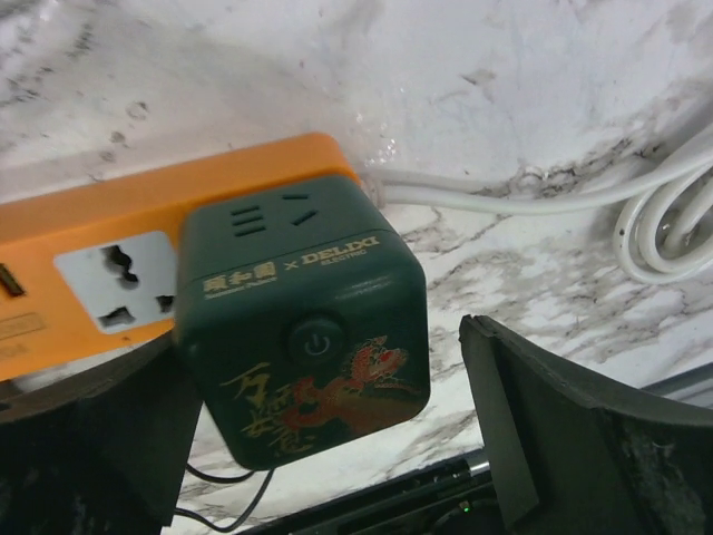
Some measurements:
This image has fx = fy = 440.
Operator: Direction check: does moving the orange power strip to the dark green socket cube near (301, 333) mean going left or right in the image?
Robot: right
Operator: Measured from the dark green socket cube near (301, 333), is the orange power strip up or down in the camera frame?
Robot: up
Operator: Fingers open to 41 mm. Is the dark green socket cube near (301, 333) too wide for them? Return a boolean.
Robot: true
